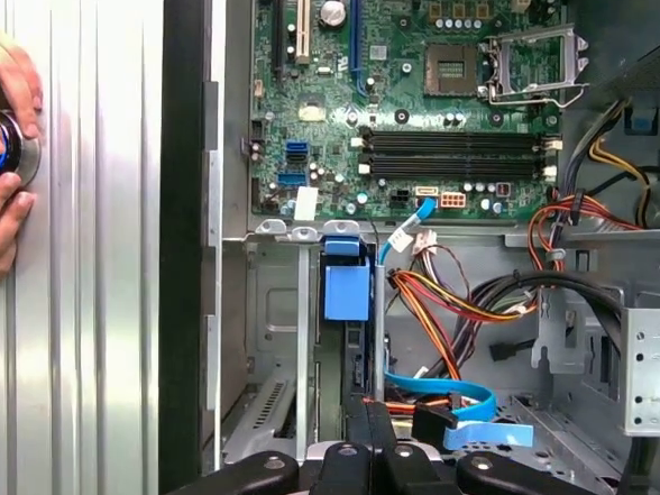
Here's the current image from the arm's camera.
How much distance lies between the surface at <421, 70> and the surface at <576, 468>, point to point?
29.6cm
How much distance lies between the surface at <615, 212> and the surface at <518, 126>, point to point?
10.8cm
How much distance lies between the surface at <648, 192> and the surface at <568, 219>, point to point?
5.4cm
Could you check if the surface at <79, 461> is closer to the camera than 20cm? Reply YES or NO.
NO
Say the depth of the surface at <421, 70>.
35.3cm
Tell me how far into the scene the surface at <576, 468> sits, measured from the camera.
24.6cm
